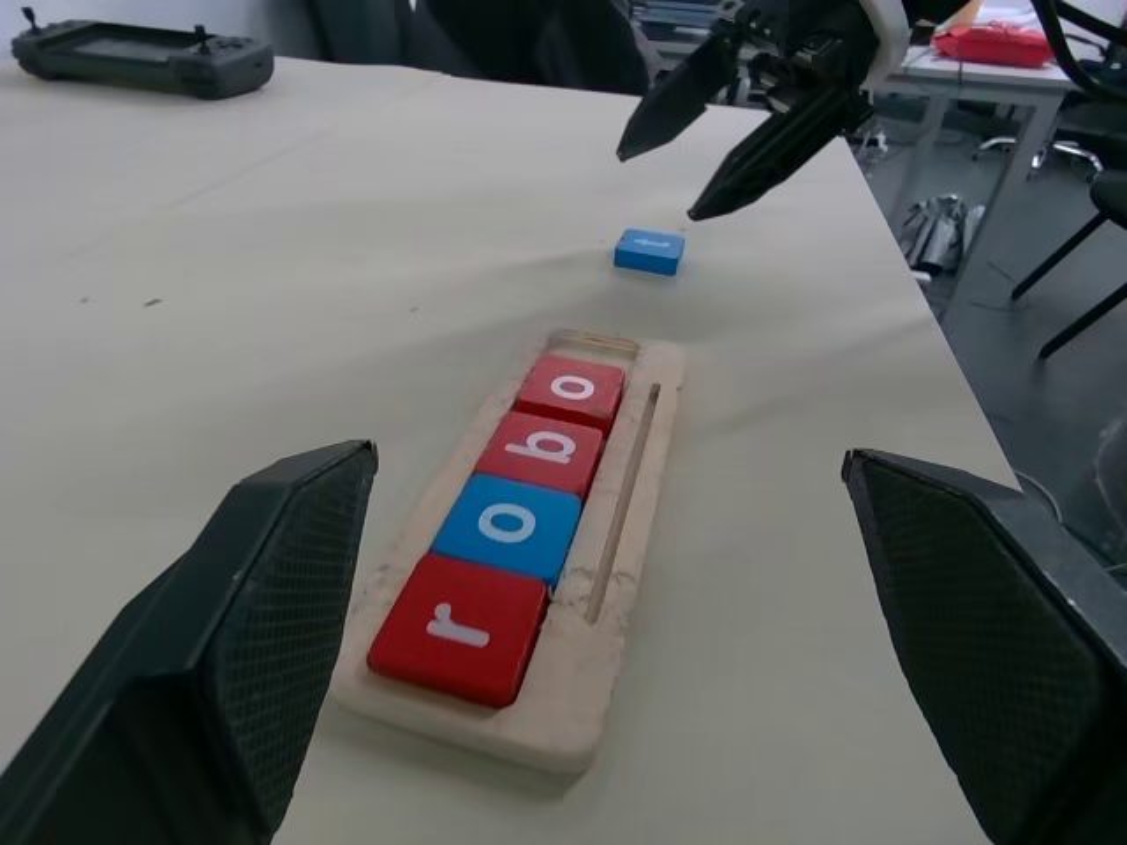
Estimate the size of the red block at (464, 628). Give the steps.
Real size ≈ 3.5 cm
Edge pixels: (392, 608), (533, 648)
Size in pixels = √((533 - 392)² + (648 - 608)²) = 147 px
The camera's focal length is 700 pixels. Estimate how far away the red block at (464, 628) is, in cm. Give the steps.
Distance from the camera = focal length × real size / size in pixels = 700 × 3.5 / 147 = 16.7 cm
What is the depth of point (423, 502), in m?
0.203
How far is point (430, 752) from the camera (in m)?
0.152
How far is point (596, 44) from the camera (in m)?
0.894
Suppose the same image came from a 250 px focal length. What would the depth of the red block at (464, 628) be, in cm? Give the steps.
Distance from the camera = focal length × real size / size in pixels = 250 × 3.5 / 147 = 6.0 cm
